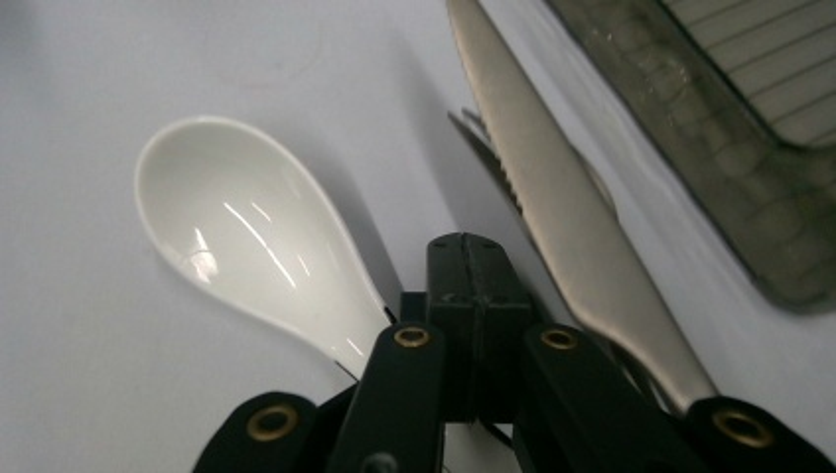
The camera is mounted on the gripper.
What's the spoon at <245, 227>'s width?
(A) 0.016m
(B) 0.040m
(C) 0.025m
B
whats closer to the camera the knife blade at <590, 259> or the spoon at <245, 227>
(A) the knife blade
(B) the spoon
A
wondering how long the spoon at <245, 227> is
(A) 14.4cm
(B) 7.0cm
B
